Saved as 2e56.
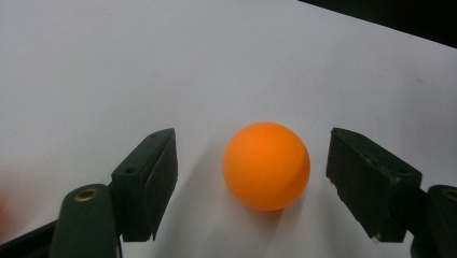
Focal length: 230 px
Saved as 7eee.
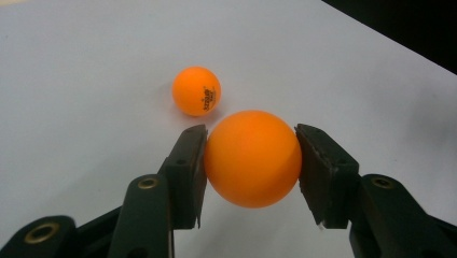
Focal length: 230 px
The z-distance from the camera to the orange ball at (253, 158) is 7 centimetres.
